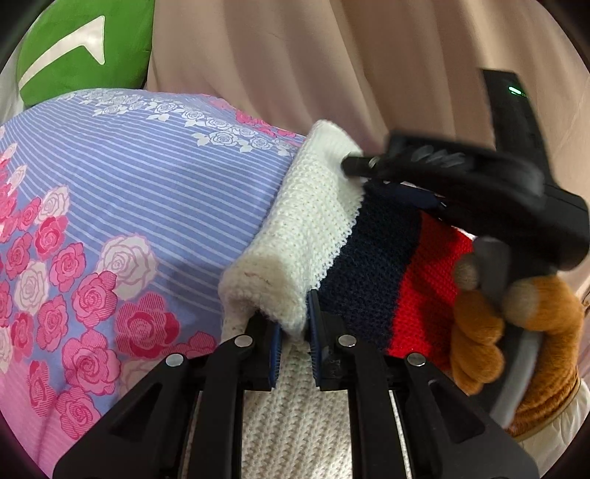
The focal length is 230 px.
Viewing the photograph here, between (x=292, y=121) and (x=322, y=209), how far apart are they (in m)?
0.243

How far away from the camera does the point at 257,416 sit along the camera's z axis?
0.088 metres

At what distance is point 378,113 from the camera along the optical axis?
10.63 inches

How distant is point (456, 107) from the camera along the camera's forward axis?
0.190m

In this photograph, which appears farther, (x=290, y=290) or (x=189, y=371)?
(x=290, y=290)

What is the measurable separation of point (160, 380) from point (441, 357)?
0.175 metres

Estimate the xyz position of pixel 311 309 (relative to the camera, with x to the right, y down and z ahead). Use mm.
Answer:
(9, 31, 100)

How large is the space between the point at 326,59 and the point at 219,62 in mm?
167

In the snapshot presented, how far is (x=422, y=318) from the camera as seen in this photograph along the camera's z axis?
138 mm

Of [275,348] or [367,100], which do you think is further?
[367,100]

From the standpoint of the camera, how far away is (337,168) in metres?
0.167

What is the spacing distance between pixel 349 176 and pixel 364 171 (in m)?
0.020

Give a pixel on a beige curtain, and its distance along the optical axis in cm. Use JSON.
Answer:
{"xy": [295, 55], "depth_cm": 23.5}

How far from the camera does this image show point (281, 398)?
9.6cm

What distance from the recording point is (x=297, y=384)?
0.333 feet

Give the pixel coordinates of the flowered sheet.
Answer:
[122,192]

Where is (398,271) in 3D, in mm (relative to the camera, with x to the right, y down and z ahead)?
(75, 21, 148)

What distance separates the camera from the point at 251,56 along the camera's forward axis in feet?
0.821

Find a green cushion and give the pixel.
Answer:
[85, 48]

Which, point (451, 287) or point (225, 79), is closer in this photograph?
point (451, 287)
